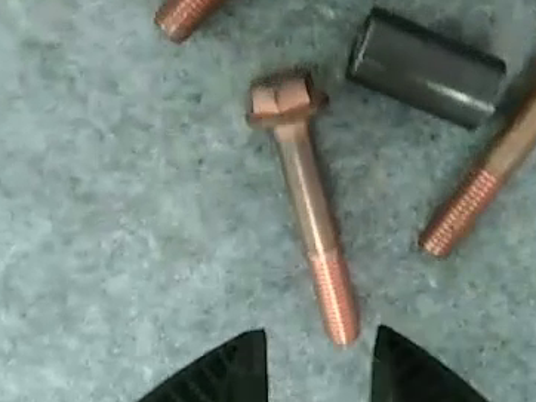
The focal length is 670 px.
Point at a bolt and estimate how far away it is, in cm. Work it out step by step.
Pixel: (311, 199)
Endpoints: (279, 73), (317, 302)
Size in the image = √((317 - 279)² + (302 - 73)²) = 232 px
Physical size ≈ 6.3 cm
Depth = focal length · physical size / size in the image = 670 · 6.3 / 232 = 18.2 cm
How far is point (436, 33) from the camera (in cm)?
15.6
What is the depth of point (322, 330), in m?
0.19
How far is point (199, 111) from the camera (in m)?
0.17
